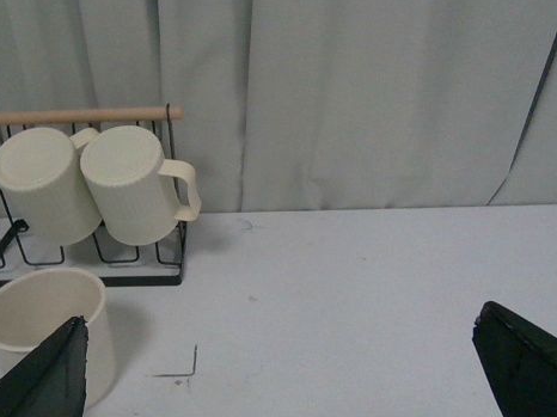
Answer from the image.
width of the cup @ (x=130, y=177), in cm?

8.8

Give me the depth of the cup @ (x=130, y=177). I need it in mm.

419

